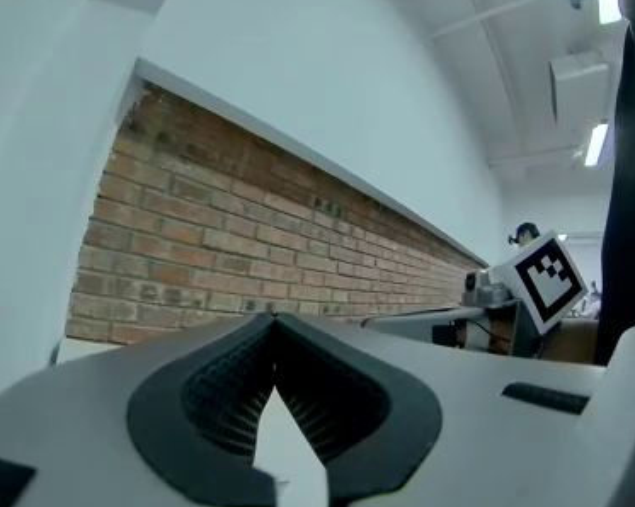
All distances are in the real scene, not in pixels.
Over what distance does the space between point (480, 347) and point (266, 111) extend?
2.253ft

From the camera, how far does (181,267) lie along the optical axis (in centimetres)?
64.5

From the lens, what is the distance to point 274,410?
52.7 centimetres

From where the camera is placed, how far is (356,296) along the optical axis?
1.242m

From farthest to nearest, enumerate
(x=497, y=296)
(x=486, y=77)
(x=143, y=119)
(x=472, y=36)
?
(x=486, y=77), (x=472, y=36), (x=143, y=119), (x=497, y=296)

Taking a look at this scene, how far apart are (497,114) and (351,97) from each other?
265.7 centimetres

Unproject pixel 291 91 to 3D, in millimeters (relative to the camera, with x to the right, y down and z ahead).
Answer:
(-66, -493, 675)

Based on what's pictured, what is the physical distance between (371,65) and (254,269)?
1041mm

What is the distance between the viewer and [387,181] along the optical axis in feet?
3.601

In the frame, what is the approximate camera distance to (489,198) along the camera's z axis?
292.9 centimetres

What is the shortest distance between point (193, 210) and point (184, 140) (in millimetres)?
205

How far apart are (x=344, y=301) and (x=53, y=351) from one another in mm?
1040

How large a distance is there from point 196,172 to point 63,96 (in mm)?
405

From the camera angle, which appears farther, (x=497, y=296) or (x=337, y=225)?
(x=337, y=225)

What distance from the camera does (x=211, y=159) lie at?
2.206 feet

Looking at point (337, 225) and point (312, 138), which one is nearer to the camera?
point (312, 138)

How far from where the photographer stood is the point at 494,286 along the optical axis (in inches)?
8.73

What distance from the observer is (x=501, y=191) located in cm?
360.5

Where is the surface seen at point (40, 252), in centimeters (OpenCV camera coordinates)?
(-43.5, 2.6, 27.3)

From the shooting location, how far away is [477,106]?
2.359m

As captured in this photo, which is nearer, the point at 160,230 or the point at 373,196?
the point at 160,230

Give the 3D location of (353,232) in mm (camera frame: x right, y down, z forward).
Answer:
(165, -95, 1187)

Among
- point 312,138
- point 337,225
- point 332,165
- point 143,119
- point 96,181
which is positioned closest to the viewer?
point 96,181
